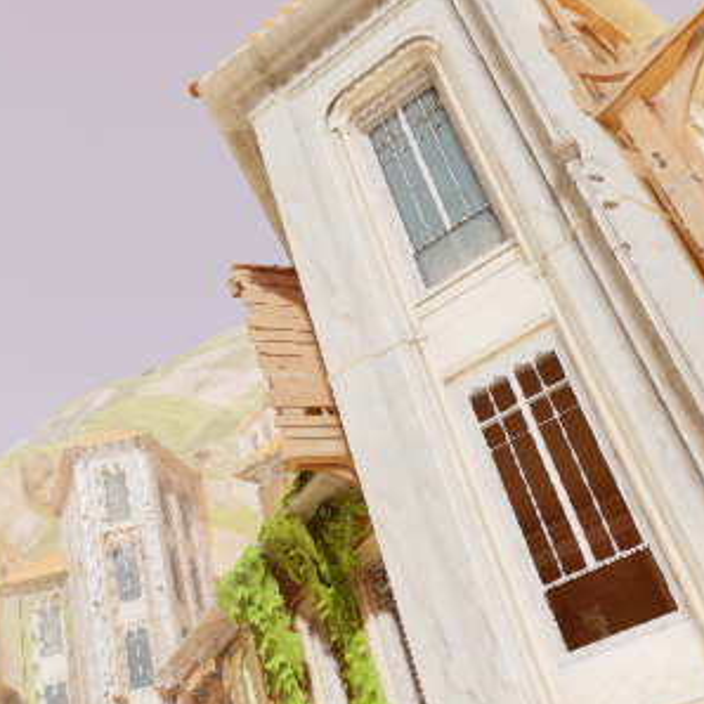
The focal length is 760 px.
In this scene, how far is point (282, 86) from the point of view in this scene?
31.9ft

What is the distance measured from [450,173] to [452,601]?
465cm

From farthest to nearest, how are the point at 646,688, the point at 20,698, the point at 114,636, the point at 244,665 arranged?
the point at 20,698 → the point at 114,636 → the point at 244,665 → the point at 646,688

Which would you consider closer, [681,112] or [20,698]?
[681,112]

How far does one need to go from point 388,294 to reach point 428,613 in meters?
3.26

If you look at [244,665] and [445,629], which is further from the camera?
[244,665]

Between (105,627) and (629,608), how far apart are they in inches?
901

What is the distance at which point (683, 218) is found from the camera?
6506mm

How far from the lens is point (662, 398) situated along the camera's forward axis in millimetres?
5769

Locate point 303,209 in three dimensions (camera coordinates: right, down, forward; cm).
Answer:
(-52, -156, 874)

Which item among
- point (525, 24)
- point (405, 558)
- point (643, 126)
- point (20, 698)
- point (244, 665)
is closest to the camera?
point (405, 558)

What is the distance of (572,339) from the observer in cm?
662

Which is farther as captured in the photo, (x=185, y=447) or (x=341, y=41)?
(x=185, y=447)

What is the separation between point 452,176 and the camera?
841 cm

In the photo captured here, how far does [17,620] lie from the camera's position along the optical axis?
1441 inches

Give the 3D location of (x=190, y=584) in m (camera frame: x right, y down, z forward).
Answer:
(-7.78, 11.33, 35.95)

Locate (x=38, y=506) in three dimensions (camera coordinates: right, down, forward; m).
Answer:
(-24.88, 12.56, 60.63)

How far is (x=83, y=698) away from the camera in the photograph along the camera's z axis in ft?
112

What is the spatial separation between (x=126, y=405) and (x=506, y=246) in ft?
250

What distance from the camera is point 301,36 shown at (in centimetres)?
951

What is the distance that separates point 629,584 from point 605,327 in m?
13.9

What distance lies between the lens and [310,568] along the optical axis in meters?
11.5

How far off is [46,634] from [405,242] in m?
36.0
